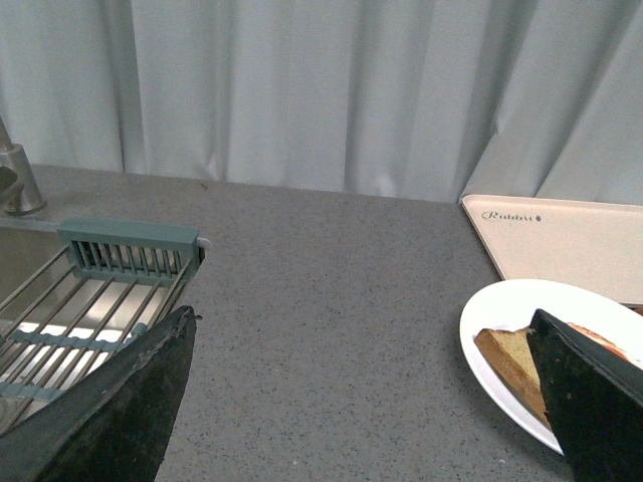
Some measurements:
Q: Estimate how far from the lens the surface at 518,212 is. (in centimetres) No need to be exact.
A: 69
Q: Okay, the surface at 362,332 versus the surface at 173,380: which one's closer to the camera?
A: surface at 173,380
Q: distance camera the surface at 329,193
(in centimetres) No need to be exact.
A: 71
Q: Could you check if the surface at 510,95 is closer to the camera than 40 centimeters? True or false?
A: false
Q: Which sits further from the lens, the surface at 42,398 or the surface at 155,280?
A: surface at 155,280
